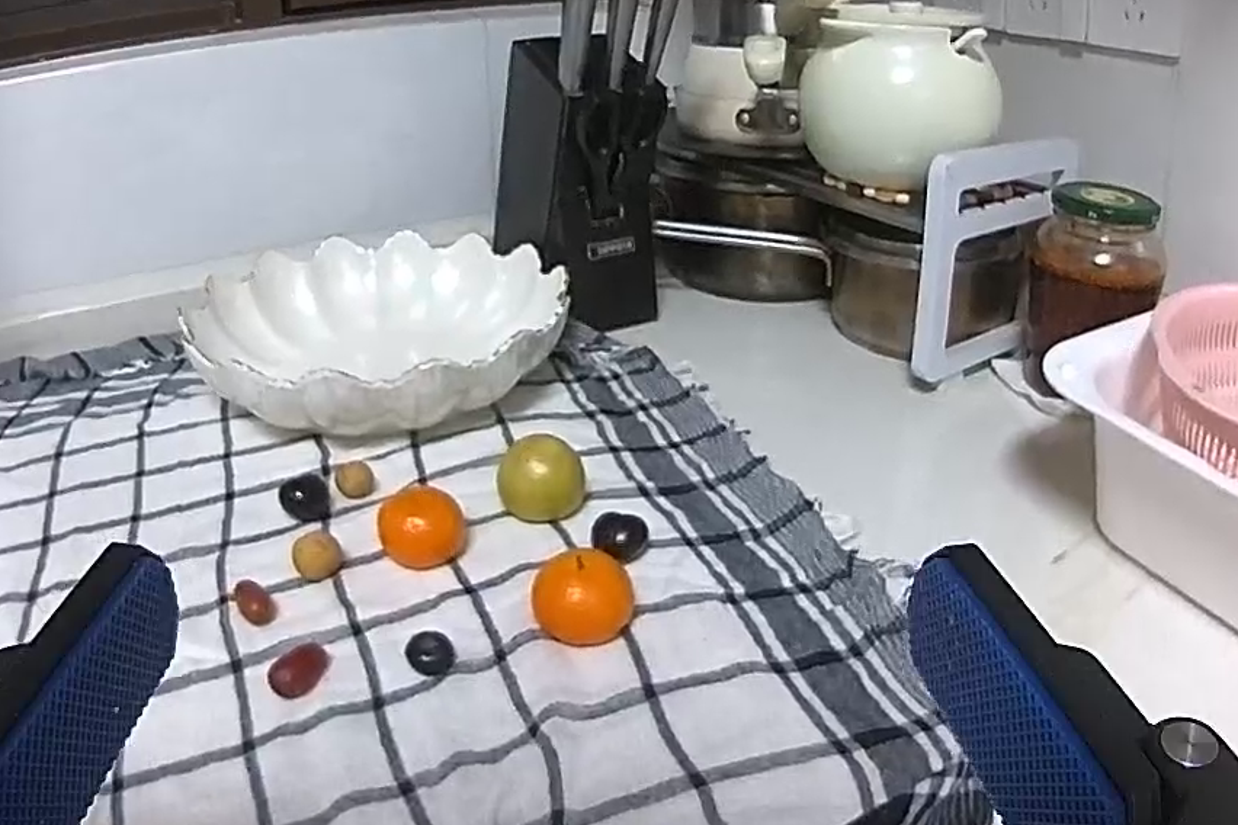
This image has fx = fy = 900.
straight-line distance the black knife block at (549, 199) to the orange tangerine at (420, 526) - 0.321 metres
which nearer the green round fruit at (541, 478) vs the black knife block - the green round fruit
